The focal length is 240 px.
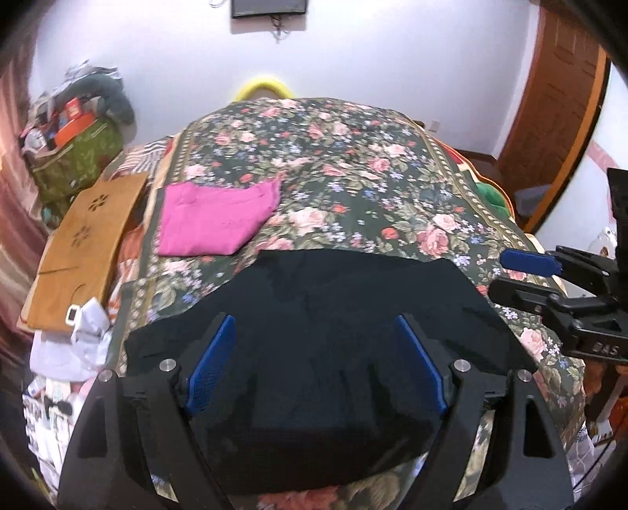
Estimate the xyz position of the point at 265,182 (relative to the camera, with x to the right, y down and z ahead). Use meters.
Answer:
(-0.105, -0.151, 0.492)

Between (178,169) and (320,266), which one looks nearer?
(320,266)

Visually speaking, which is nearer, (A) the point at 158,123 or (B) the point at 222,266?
(B) the point at 222,266

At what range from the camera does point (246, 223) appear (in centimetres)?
41.8

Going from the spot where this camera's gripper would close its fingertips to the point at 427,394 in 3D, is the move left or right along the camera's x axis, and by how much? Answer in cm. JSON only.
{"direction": "right", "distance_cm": 3.9}

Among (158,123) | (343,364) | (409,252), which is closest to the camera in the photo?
(343,364)

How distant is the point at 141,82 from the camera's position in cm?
87.8

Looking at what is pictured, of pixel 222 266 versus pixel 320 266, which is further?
pixel 222 266

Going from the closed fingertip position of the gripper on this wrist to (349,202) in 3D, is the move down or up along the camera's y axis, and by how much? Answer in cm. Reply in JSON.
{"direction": "up", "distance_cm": 11.6}

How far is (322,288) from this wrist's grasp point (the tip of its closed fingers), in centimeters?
11.7

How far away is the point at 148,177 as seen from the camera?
0.58m

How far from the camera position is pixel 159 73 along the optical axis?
2.912 ft

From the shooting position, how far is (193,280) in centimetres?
35.3

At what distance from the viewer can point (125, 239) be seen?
0.45 metres

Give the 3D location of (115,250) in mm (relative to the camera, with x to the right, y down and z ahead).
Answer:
(-447, -6, 408)

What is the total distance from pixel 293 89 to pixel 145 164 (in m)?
1.00

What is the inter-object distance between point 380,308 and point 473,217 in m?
0.32

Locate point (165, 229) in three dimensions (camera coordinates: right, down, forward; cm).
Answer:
(-27.9, -4.5, 38.8)

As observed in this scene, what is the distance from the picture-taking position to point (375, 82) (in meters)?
1.23

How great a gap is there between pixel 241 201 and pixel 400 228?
31.1cm

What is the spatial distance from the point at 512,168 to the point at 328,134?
6.613 feet

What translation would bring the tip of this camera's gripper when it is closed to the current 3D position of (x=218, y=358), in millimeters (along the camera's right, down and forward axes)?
(-38, 7, -47)

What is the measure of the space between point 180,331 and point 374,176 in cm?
41.6

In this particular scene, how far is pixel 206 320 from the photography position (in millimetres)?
240

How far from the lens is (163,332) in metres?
0.24

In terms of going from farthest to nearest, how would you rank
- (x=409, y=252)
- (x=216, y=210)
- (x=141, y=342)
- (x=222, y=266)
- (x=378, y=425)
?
(x=216, y=210) → (x=222, y=266) → (x=409, y=252) → (x=141, y=342) → (x=378, y=425)

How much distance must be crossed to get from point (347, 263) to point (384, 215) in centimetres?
15.3
